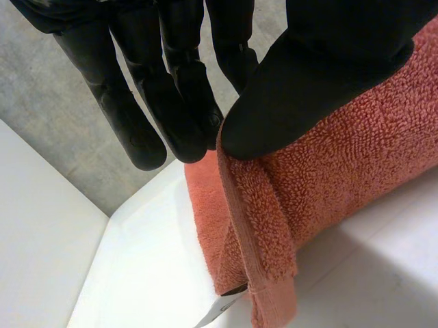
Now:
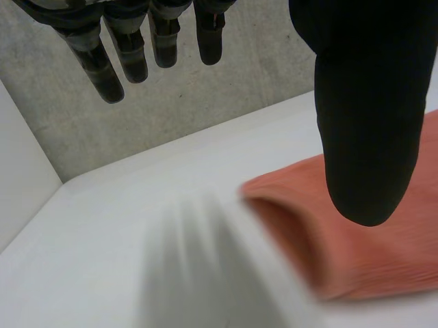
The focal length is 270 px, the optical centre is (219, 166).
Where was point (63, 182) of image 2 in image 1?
[109, 216]
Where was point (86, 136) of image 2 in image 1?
[115, 163]
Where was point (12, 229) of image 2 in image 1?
[80, 272]
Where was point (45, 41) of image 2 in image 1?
[47, 84]
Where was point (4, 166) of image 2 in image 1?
[51, 215]
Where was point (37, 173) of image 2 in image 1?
[83, 214]
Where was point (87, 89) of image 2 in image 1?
[100, 116]
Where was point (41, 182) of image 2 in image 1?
[89, 221]
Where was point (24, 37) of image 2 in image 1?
[28, 88]
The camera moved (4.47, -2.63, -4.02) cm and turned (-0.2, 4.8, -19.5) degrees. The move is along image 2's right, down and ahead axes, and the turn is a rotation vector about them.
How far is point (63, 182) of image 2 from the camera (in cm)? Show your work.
Match in image 1: (109, 216)
Lens distortion: small
With the camera's turn undone = (109, 216) rotated by (0.2, -4.8, 19.5) degrees = (71, 172)
Disparity in y = 172 − 182 = -10 px
Pixels from centre = 172 − 166 = 6 px
Depth = (focal length × move down − pixels from centre × move ahead) ÷ disparity = (270 × (-2.63) − 6 × (-4.02)) ÷ (-10) = (-710.1 − (-24.12)) ÷ (-10) = -685.98 ÷ (-10) = 68.6 cm
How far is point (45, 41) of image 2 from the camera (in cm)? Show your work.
Match in image 1: (47, 84)
Lens distortion: small
With the camera's turn undone = (47, 84) rotated by (0.2, -4.8, 19.5) degrees = (54, 19)
Disparity in y = 19 − 41 = -22 px
Pixels from centre = 19 − 166 = -147 px
Depth = (focal length × move down − pixels from centre × move ahead) ÷ disparity = (270 × (-2.63) − (-147) × (-4.02)) ÷ (-22) = (-710.1 − 590.94) ÷ (-22) = -1301.04 ÷ (-22) = 59.1 cm
